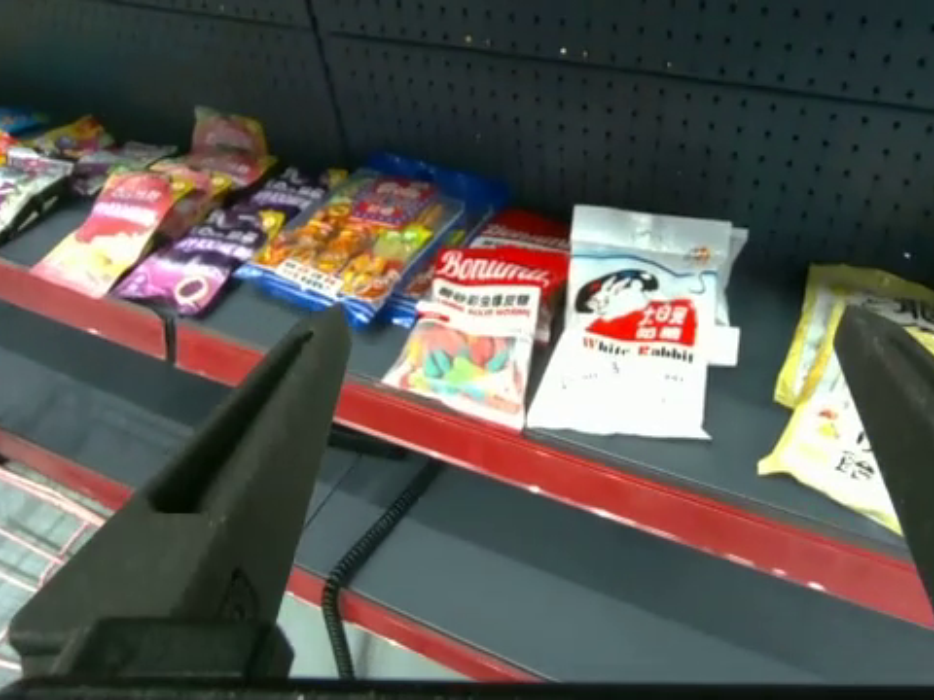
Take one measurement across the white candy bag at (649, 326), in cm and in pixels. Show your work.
Real size: about 12.0 cm
Endpoints: (565, 317), (712, 334)
Apparent size = sqrt((712 - 565)^2 + (334 - 317)^2) = 148 px
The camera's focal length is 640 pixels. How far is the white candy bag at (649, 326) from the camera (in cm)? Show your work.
Depth = focal length * real size / apparent size = 640 * 12.0 / 148 = 51.9 cm
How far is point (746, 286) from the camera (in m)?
0.62
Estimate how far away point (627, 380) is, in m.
0.50
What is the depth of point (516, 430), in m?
0.50
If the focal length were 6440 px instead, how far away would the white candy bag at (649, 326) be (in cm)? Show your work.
Depth = focal length * real size / apparent size = 6440 * 12.0 / 148 = 522.2 cm
